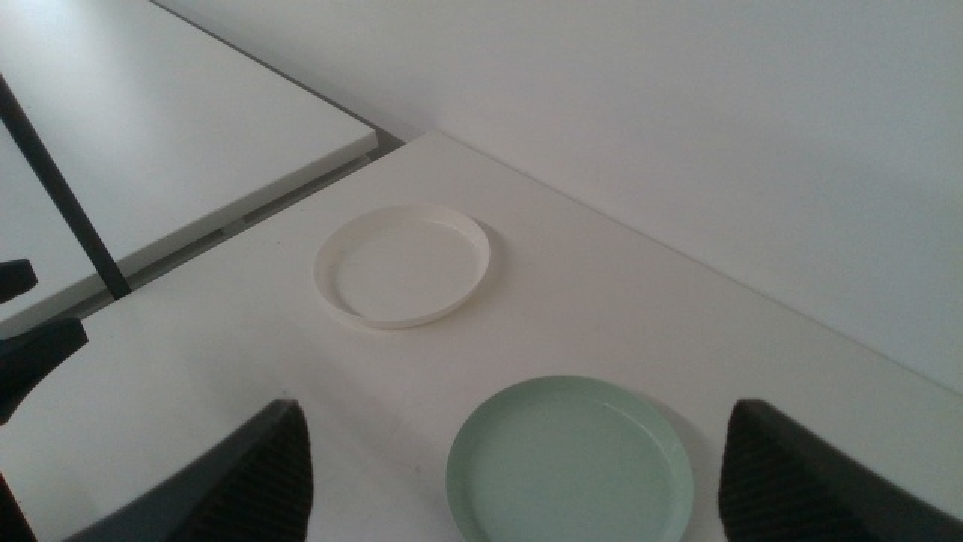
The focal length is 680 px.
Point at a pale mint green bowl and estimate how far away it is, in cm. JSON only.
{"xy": [569, 471], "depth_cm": 53.1}
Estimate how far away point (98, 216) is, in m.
0.812
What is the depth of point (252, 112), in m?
0.961
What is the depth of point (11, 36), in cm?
120.6
